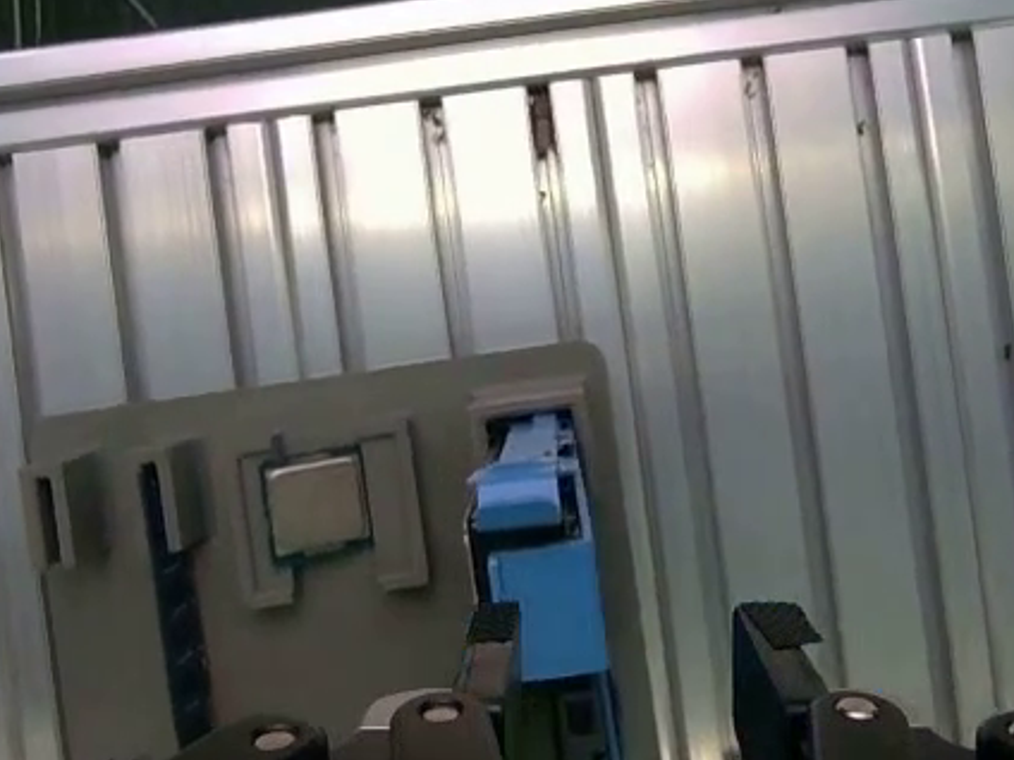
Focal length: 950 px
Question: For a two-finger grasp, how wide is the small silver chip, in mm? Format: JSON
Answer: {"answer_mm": 32}

